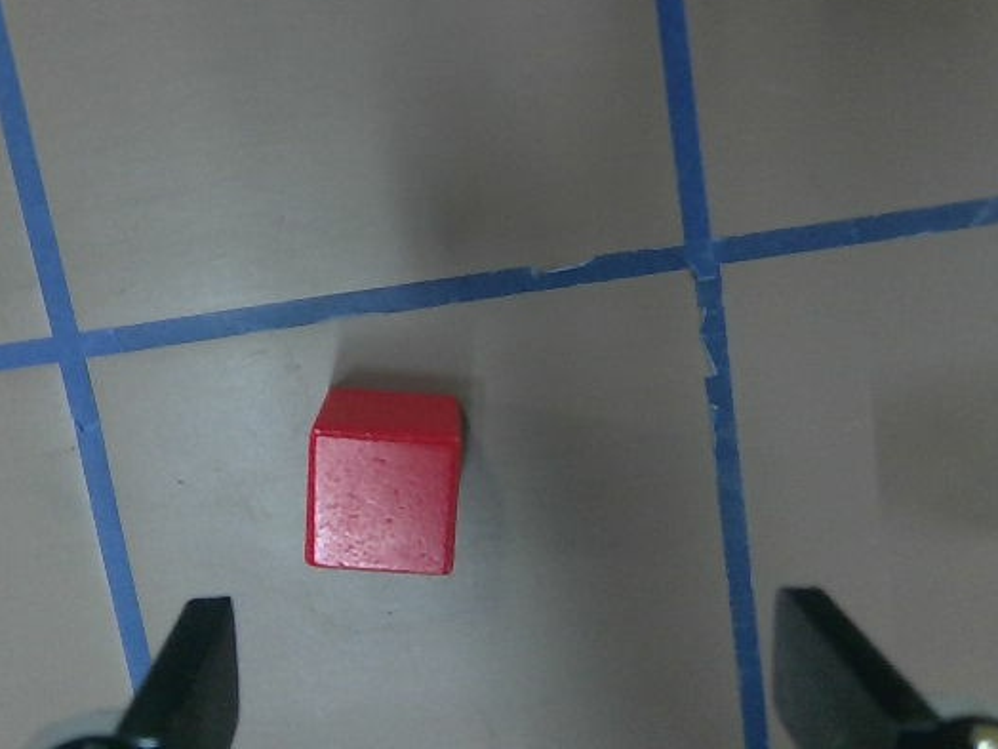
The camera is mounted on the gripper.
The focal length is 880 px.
To bring the tool in line with the red block seen at (383, 448), nudge it left.
Along the tool axis, the red block seen at (383, 448) sits beyond the tool tip by 5in.
